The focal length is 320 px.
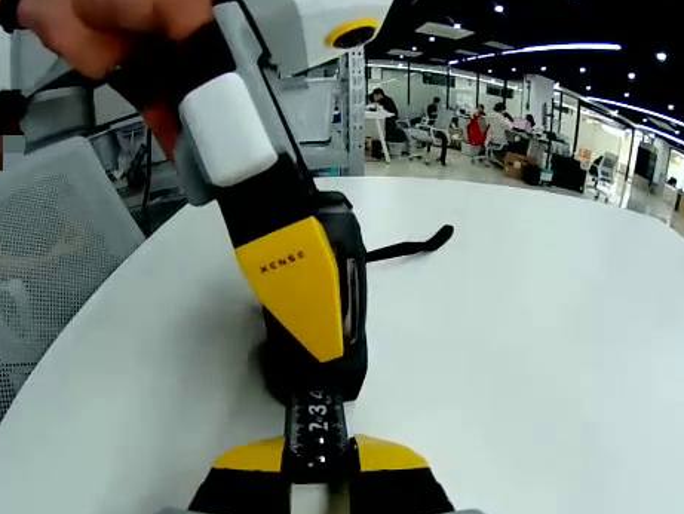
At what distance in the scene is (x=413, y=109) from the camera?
5396 millimetres

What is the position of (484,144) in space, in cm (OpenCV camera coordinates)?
(235.7, -189.9, 459.8)

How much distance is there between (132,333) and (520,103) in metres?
6.706

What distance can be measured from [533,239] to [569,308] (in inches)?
5.36

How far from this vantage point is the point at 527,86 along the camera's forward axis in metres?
4.661

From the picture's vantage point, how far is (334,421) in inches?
4.37

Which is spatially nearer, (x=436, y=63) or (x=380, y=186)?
(x=380, y=186)

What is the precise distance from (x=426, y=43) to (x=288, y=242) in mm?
6873

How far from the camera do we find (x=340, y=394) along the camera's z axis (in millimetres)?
125

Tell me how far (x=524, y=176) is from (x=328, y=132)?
4071 mm

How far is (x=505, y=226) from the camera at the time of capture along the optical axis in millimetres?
354

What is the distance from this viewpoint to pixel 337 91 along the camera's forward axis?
1.238 m

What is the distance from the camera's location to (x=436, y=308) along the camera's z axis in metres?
0.209

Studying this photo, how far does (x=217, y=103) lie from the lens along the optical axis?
0.070 metres

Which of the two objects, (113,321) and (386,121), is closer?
(113,321)

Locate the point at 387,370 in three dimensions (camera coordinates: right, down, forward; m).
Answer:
(0.025, 0.060, 0.159)

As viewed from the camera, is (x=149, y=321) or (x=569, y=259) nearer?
(x=149, y=321)

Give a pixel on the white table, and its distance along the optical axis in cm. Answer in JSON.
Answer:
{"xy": [512, 340], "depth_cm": 17.7}

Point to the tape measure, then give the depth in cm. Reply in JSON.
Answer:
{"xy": [318, 436], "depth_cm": 10.4}
